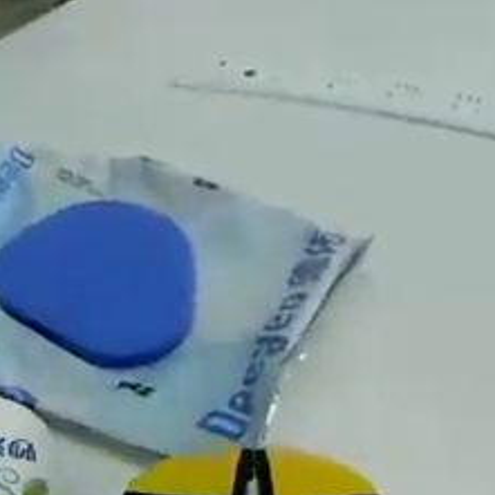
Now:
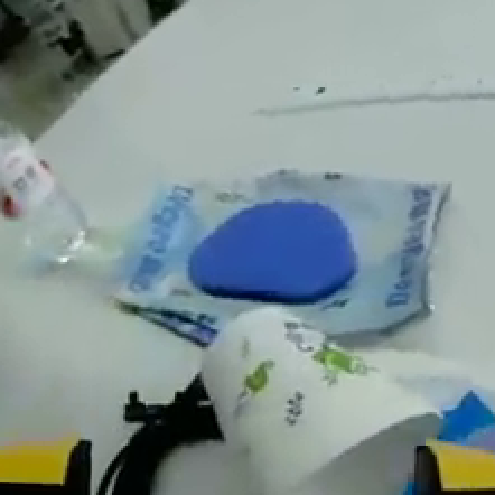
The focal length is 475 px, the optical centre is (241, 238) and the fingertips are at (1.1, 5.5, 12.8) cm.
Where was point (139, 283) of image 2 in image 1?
out of view
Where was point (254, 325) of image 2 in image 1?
out of view
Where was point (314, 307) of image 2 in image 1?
[106, 380]
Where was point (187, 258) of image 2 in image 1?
out of view
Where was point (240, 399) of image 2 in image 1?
out of view
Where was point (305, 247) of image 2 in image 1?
[132, 281]
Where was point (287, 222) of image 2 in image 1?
[123, 236]
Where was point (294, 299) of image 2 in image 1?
[88, 355]
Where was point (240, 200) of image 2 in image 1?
[85, 187]
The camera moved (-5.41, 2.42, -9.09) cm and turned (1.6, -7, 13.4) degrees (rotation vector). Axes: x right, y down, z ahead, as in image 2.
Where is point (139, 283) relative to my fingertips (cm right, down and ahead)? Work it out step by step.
In image 1: out of view, so can't triangulate
Depth: about 32.4 cm
Right of the camera = (x - centre x) * depth / focal length = (139 - 241) * 32.4 / 475 = -7.0 cm
Down from the camera = (y - centre y) * depth / focal length = (283 - 238) * 32.4 / 475 = 3.1 cm
Offset = (right, down, depth) - fingertips = (-7.0, 3.1, 32.4) - (1.1, 5.5, 12.8) = (-8.1, -2.4, 19.6) cm
Would the fingertips close on that exact spot? no
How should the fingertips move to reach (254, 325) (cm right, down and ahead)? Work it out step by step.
In image 1: out of view, so can't triangulate
Depth: about 18.7 cm
Right of the camera = (x - centre x) * depth / focal length = (254 - 241) * 18.7 / 475 = 0.5 cm
Down from the camera = (y - centre y) * depth / focal length = (325 - 238) * 18.7 / 475 = 3.4 cm
Offset = (right, down, depth) - fingertips = (0.5, 3.4, 18.7) - (1.1, 5.5, 12.8) = (-0.6, -2.1, 5.9) cm
Would the fingertips close on that exact spot? no
